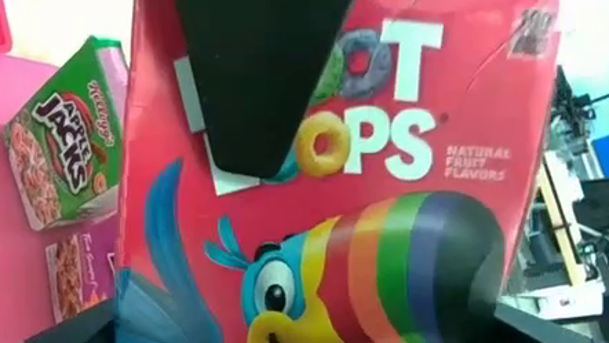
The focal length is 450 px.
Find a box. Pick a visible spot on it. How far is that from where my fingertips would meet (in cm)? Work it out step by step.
Where the fingertips would meet: pixel (306, 308), depth ≈ 10.9 cm
Box: pixel (64, 130), depth ≈ 24.7 cm
Ahead = object depth − fingertip depth = 24.7 − 10.9 = 13.8 cm
Right of the fingertips ≈ -12.1 cm
Down from the fingertips ≈ -7.5 cm
Total distance = √(ahead² + right² + down²) = √(13.8² + (-12.1)² + (-7.5)²) = 19.8 cm
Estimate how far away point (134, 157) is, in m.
0.077
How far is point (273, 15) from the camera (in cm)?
6.2
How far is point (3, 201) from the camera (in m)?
0.285
